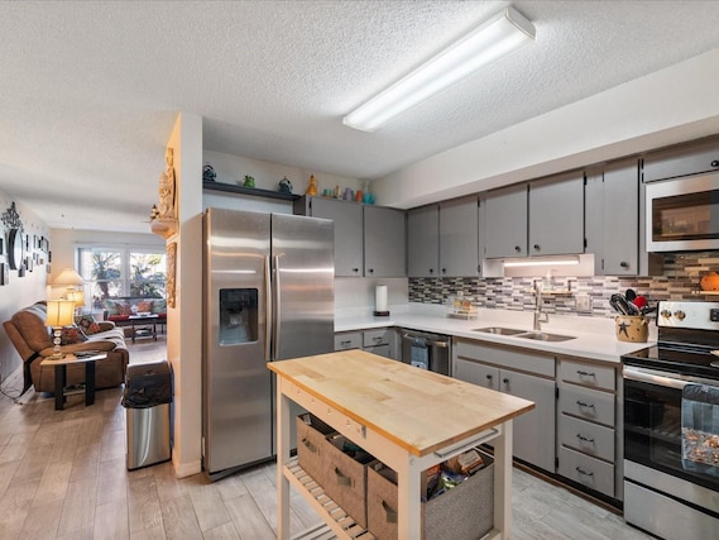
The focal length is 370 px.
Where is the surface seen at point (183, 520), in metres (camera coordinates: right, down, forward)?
(-0.98, 1.40, 2.12)

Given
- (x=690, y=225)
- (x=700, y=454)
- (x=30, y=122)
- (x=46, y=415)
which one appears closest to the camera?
(x=700, y=454)

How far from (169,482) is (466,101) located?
315 centimetres

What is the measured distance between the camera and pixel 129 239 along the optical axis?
9.25 metres

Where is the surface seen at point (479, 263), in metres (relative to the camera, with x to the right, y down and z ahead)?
(1.08, -0.06, 3.28)

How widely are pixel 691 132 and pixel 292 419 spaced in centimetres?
295

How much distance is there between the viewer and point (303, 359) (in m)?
1.98

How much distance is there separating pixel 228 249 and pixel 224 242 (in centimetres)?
6

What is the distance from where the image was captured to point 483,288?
11.7ft

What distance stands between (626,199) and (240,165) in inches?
122

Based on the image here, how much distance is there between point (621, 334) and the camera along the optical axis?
7.70 feet

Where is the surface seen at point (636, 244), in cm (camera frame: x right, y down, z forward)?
(174, -16, 224)

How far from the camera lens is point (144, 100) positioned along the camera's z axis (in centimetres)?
242

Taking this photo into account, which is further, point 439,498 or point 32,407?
point 32,407

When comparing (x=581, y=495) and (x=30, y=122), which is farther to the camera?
(x=30, y=122)

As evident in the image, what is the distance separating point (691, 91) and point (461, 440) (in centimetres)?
212

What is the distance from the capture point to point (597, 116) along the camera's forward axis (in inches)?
86.7

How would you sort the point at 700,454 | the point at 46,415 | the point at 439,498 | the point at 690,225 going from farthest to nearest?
the point at 46,415, the point at 690,225, the point at 700,454, the point at 439,498

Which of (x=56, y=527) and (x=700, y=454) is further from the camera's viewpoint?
(x=56, y=527)

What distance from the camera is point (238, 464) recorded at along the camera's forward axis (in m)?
2.60

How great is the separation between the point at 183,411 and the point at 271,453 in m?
0.68

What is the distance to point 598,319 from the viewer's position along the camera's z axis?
8.78 ft

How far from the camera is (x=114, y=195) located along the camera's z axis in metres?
5.32
